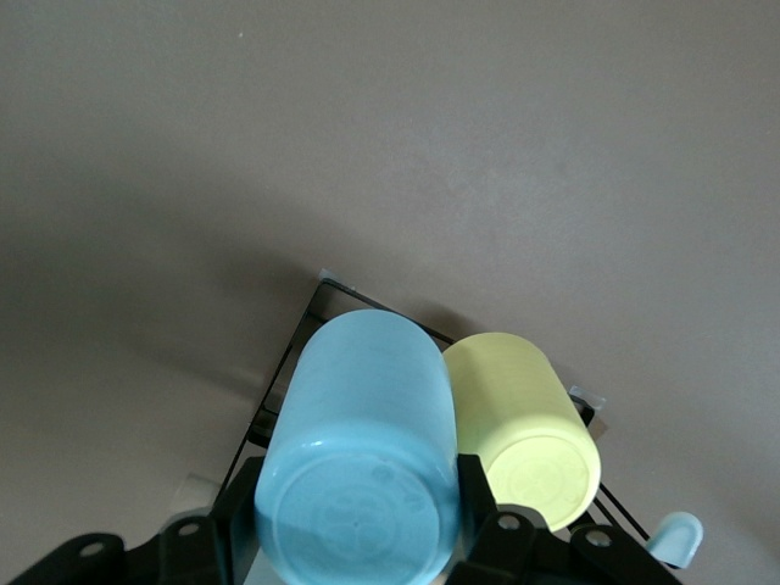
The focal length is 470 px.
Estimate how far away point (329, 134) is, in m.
0.310
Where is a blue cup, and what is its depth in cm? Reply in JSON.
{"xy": [358, 502], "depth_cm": 12.1}
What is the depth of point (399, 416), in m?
0.129
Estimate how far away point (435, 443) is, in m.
0.128
